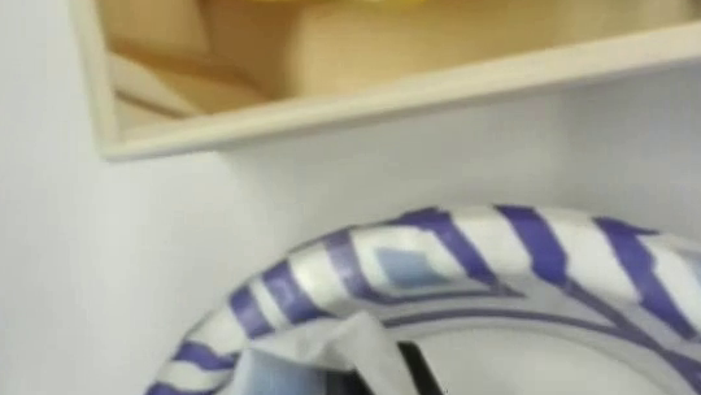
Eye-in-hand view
Query: From the camera's point of view, how much farther is the spot at <31, 202> than the spot at <397, 389>?
Result: 66 mm
Query: Find the distance between the spot at <268, 183> and the camera.
Result: 206 mm
Query: Depth reading at the spot at <535, 38>?
Result: 192 mm
Query: Estimate the distance from the camera to the spot at <308, 230>.
Result: 206 mm
Query: Estimate the distance from the camera to the spot at <436, 150>.
Result: 200 mm
Query: What's the depth of the spot at <226, 70> in this frame?
Result: 185 mm
Query: For the log: distance between the spot at <268, 183> and the spot at <31, 202>?
Result: 56 mm
Query: Not the pixel distance, the real one: how far is the spot at <397, 389> from the spot at <308, 230>?
Result: 64 mm
